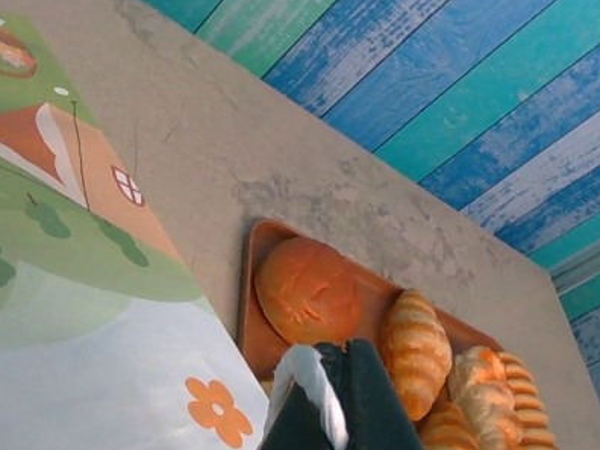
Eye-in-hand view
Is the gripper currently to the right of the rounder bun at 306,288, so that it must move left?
yes
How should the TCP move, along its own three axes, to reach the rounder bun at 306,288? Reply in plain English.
Using the gripper's own axes, the move from the fingertips to the rounder bun at 306,288 is 2.5 cm to the left, 20.9 cm down and 28.4 cm forward.
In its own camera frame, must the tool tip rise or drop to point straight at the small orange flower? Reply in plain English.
Head down to aim at the small orange flower.
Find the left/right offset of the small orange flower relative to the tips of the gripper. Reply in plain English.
Roughly 3.6 cm to the left for the small orange flower.
